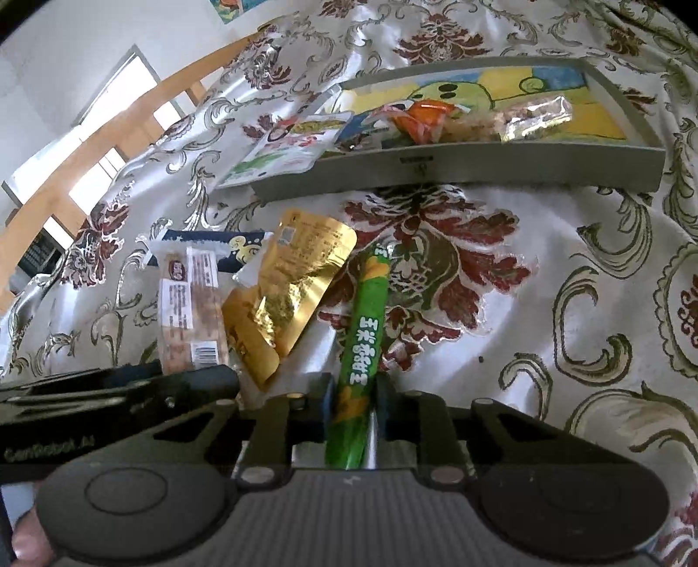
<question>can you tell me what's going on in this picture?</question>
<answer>a black gripper is reaching over a patterned tablecloth with some packaged snacks on it, and a tray holding more packets sits behind them.</answer>
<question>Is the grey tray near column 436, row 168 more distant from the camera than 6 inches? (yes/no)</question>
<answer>Yes.</answer>
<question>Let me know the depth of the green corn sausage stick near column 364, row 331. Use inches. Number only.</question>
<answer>5.9</answer>
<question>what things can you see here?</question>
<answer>snack packets, a shallow tray, a patterned tablecloth, a gripper</answer>
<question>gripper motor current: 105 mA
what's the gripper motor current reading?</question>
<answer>the gripper motor current is 105 mA.</answer>
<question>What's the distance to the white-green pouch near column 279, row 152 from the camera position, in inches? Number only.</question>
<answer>10.2</answer>
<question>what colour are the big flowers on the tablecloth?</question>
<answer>dark red</answer>
